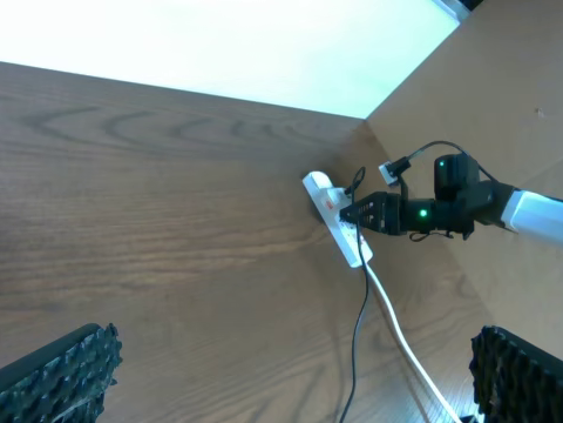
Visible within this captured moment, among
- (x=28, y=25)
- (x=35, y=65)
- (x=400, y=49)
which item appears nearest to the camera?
(x=28, y=25)

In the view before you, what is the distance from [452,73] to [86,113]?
0.850 metres

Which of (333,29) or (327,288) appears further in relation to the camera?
(333,29)

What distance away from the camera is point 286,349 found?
52.8 cm

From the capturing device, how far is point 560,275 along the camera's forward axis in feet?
2.719

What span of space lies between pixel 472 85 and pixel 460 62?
6.7 centimetres

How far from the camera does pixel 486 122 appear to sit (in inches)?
35.69

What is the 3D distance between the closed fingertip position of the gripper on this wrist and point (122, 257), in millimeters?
416

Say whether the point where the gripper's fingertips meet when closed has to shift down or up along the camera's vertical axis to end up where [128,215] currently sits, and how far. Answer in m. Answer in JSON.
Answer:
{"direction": "up", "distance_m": 0.028}

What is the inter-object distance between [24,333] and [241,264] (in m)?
0.273

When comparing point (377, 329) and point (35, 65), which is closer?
point (35, 65)

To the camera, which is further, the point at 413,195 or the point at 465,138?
the point at 413,195

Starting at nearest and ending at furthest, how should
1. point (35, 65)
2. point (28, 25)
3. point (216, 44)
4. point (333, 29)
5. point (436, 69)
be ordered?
point (28, 25) → point (35, 65) → point (216, 44) → point (333, 29) → point (436, 69)

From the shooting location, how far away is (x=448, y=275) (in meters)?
0.927

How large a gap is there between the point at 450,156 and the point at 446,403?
43.0cm

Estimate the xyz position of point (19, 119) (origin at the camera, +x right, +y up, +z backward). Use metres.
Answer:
(-0.324, 0.114, -0.482)

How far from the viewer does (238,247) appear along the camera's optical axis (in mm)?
580

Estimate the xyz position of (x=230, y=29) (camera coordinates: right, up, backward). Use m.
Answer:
(-0.085, 0.305, -0.643)

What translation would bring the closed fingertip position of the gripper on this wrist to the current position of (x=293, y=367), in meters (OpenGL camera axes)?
(0.014, -0.178, -0.424)

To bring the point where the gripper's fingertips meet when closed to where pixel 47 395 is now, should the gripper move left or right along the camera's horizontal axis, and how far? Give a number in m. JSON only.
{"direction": "left", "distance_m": 0.049}

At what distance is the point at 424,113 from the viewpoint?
101.8 cm

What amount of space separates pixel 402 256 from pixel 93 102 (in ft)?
2.195

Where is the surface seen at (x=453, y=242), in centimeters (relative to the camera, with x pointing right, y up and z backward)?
(46.2, -8.4, -100.3)

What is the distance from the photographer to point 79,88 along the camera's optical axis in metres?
0.565

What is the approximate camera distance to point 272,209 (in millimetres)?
673

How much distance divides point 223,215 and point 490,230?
0.700 meters

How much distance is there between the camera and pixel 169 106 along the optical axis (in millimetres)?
661
